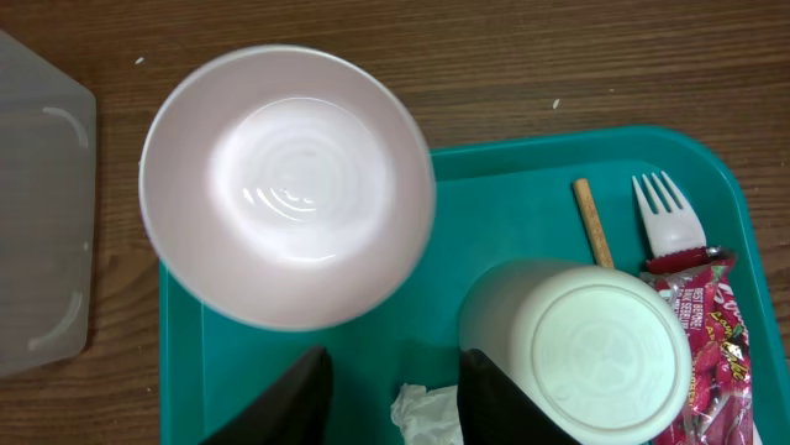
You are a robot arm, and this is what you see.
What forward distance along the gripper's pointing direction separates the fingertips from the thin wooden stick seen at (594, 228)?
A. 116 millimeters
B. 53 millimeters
A.
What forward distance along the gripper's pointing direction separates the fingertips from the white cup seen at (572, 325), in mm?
29 millimeters
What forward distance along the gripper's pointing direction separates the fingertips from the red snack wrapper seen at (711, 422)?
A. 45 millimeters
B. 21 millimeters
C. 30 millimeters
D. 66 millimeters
A.
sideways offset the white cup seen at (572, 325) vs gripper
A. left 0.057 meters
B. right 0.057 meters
B.
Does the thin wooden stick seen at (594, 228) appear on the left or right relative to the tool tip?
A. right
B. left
A.
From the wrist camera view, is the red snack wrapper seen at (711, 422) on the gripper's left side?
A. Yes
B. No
B.
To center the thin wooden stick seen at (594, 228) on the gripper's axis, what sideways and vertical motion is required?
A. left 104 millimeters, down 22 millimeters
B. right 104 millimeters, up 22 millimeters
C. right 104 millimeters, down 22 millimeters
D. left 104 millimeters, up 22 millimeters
C.
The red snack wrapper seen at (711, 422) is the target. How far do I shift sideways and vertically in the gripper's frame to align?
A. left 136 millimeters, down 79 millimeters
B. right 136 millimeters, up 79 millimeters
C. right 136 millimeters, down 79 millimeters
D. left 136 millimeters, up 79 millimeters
C.
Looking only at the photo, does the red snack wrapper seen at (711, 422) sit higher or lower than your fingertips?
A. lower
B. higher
A.
